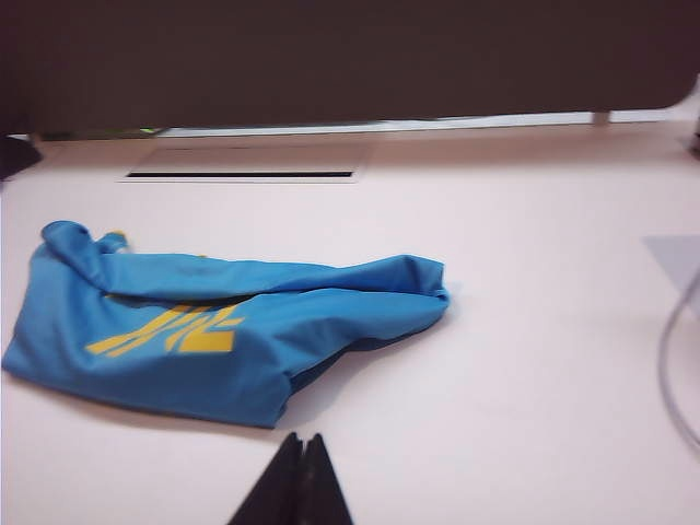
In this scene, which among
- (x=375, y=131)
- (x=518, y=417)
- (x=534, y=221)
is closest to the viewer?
(x=518, y=417)

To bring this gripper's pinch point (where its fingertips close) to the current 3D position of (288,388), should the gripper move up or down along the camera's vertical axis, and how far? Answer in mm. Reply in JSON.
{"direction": "down", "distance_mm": 56}

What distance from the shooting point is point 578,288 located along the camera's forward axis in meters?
0.448

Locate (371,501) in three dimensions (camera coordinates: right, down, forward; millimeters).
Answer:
(10, 156, 324)

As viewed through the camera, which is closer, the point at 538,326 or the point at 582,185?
the point at 538,326

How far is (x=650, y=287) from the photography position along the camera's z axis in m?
0.436

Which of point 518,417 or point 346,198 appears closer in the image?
point 518,417

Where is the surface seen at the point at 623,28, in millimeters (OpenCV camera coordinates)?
(314, -272, 585)

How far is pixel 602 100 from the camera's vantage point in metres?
0.647

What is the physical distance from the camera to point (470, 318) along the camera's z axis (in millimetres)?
439

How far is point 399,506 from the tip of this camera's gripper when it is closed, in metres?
0.255

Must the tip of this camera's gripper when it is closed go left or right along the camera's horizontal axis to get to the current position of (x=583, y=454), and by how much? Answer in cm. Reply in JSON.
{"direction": "right", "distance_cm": 15.8}

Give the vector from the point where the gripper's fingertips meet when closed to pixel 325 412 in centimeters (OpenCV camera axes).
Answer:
(-1.5, 8.0, 28.8)

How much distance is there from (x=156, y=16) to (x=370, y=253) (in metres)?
0.488

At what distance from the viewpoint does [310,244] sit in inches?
22.37

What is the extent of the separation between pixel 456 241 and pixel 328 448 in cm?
26.5

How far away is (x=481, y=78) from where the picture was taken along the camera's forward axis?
66.4 centimetres

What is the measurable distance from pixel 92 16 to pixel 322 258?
54.2 centimetres

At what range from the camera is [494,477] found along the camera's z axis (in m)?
0.324

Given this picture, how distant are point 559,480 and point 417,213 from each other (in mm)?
336

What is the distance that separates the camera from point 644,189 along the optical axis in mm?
551

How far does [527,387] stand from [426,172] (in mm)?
357

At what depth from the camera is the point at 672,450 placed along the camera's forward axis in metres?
0.319

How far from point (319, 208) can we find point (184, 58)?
343mm

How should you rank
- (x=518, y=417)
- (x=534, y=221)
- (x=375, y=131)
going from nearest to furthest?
(x=518, y=417) < (x=534, y=221) < (x=375, y=131)

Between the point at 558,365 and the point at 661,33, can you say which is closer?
the point at 558,365

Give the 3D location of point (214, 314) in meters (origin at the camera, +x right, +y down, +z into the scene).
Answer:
(-0.124, 0.047, 0.436)
